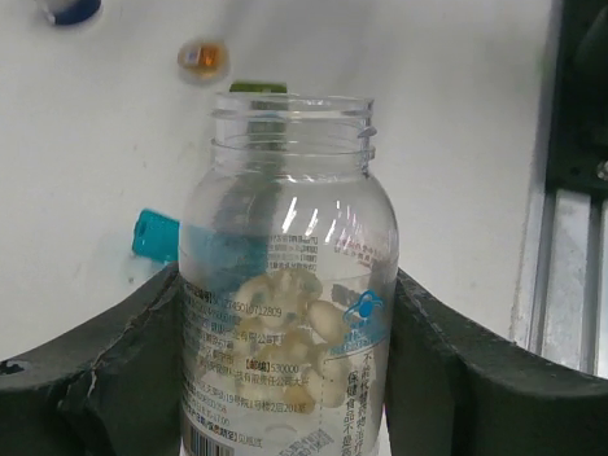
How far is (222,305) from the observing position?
0.103m

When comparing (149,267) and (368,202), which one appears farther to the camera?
(149,267)

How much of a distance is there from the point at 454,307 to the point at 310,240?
0.232m

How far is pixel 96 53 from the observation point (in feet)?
1.313

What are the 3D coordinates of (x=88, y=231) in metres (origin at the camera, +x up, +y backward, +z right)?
(-0.002, -0.334, -0.144)

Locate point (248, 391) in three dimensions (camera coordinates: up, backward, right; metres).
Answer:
(-0.034, -0.105, -0.011)

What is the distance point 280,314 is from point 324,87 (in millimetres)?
308

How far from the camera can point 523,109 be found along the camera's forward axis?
1.215 ft

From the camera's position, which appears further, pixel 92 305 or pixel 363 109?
pixel 92 305

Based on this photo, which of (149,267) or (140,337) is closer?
(140,337)

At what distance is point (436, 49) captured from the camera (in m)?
0.396

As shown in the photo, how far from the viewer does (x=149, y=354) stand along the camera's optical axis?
9.7 centimetres

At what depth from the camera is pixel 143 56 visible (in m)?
0.398

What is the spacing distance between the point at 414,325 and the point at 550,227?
26.8 centimetres

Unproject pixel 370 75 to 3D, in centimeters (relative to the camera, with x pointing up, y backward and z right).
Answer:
(11.6, -38.6, 5.0)

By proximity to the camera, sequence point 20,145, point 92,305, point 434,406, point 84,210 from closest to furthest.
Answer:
1. point 434,406
2. point 92,305
3. point 84,210
4. point 20,145

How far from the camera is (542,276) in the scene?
31.9cm

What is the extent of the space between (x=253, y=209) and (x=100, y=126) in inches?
12.26

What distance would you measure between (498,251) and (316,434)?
0.814 ft

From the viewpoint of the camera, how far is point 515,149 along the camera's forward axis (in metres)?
0.356

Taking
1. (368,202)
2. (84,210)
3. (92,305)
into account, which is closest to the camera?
(368,202)

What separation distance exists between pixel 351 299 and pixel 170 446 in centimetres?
5.4

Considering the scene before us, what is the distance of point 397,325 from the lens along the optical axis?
0.118 metres
